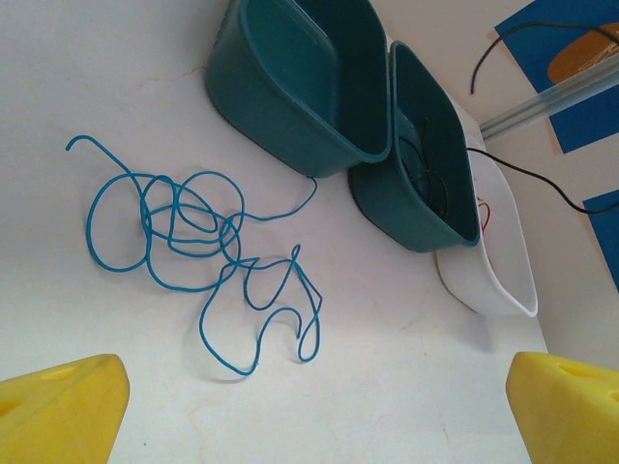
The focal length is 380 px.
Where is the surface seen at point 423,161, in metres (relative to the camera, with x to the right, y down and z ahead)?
(0.156, -0.096, 0.522)

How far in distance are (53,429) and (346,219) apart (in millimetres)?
306

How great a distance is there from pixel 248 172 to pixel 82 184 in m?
0.12

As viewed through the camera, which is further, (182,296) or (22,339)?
(182,296)

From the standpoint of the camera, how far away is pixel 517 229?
0.56 metres

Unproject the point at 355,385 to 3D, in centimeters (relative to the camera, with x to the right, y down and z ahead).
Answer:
(3.5, 12.0, 29.5)

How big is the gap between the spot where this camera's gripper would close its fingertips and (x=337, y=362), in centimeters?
20.7

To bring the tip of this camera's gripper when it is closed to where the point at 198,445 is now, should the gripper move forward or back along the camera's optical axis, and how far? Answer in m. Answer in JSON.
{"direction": "forward", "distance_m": 0.103}

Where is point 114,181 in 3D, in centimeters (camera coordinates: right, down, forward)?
(-10.9, -2.8, 21.1)

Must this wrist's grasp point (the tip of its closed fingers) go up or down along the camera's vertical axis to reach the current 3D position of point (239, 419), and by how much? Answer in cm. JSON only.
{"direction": "down", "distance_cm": 7.3}

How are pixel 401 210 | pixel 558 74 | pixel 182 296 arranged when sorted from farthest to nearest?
pixel 558 74 > pixel 401 210 > pixel 182 296

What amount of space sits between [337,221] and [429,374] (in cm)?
18.0

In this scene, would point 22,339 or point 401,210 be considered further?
point 401,210

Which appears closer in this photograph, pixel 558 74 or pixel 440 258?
pixel 440 258

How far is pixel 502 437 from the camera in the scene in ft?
1.45

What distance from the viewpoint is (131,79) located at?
0.24 metres

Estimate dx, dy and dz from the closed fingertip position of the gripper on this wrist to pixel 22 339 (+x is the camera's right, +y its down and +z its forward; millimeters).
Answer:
(-123, 11, 66)

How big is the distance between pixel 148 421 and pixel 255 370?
0.07 m

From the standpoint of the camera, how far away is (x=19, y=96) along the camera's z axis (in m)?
0.19

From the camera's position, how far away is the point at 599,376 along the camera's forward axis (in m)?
0.07

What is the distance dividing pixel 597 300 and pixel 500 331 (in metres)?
0.30

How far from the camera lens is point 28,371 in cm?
15.8

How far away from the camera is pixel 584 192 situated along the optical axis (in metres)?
0.75

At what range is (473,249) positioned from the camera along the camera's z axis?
1.376 feet

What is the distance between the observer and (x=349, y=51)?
17.18 inches

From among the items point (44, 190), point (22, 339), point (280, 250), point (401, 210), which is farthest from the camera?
point (401, 210)

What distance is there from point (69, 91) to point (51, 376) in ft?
0.61
